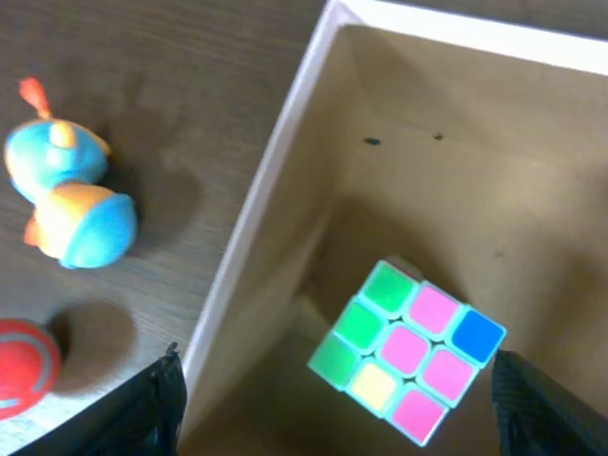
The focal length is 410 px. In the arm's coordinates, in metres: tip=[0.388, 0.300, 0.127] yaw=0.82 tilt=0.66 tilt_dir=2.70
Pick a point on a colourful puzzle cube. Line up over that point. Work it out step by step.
Colourful puzzle cube: pixel (411, 343)
Spot straight below the gripper: (370, 347)
Offset right in the image ≈ 0.016 m
Offset up in the image ≈ 0.002 m
Image right, in the arm's axes = (cos(yaw), sin(yaw)) = (cos(0.82), sin(0.82)) = (0.682, 0.731)
Image up, in the arm's axes = (-sin(yaw), cos(yaw)) = (-0.731, 0.682)
Move = offset right × image right + offset up × image up = 0.016 × (0.682, 0.731) + 0.002 × (-0.731, 0.682) = (0.009, 0.013) m
Target = tip + move = (0.388, 0.300) + (0.009, 0.013) = (0.397, 0.313) m
Length of the move = √(0.009² + 0.013²) = 0.016 m
Already lined up (within 0.02 m)? 0.016 < 0.02, so yes
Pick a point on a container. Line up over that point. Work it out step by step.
Container: pixel (503, 152)
Spot straight below the gripper: (370, 347)
Offset right in the image ≈ 0.067 m
Offset up in the image ≈ 0.098 m
Image right, in the arm's axes = (cos(yaw), sin(yaw)) = (cos(0.82), sin(0.82)) = (0.682, 0.731)
Image up, in the arm's axes = (-sin(yaw), cos(yaw)) = (-0.731, 0.682)
Move = offset right × image right + offset up × image up = 0.067 × (0.682, 0.731) + 0.098 × (-0.731, 0.682) = (-0.026, 0.116) m
Target = tip + move = (0.388, 0.300) + (-0.026, 0.116) = (0.362, 0.416) m
Length of the move = √((-0.026)² + 0.116²) = 0.119 m
Already lined up (within 0.02 m)? 0.119 ≥ 0.02, so no
